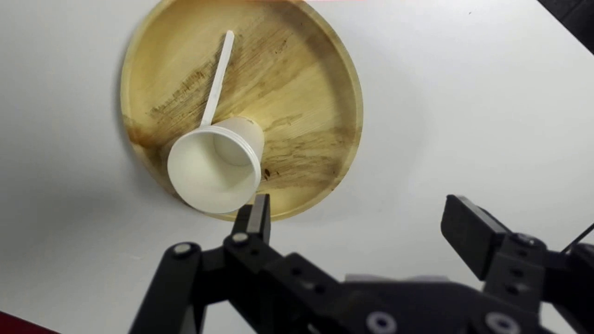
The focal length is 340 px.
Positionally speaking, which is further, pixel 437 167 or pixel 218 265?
pixel 437 167

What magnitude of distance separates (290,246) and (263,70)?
0.805 feet

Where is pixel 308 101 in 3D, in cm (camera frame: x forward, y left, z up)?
(35.2, -1.1, 7.0)

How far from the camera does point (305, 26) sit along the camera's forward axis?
316 millimetres

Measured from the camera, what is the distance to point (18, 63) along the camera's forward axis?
14.52 inches

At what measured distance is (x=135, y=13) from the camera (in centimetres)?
35.4

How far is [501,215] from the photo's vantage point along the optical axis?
0.468m

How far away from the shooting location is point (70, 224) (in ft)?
1.476

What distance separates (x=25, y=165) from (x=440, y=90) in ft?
1.656

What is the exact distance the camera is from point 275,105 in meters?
0.360

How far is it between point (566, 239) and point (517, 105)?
0.229 meters

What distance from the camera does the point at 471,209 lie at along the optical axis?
0.143 meters

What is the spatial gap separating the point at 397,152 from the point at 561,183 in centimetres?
23.0

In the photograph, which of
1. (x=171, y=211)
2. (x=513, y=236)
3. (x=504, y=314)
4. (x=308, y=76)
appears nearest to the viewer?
(x=504, y=314)

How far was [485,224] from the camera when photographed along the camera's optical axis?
13.2 centimetres

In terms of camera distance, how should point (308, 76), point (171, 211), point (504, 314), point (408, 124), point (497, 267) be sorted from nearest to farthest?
point (504, 314) → point (497, 267) → point (308, 76) → point (408, 124) → point (171, 211)

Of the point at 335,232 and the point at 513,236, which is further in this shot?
the point at 335,232

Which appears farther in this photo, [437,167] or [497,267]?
[437,167]

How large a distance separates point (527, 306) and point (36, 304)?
626 mm

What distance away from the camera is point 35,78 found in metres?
0.375

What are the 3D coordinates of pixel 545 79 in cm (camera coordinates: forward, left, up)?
(39.6, -28.6, 10.5)

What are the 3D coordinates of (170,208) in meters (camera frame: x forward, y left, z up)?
(0.446, 0.167, -0.052)

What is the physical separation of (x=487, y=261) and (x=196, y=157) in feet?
0.858
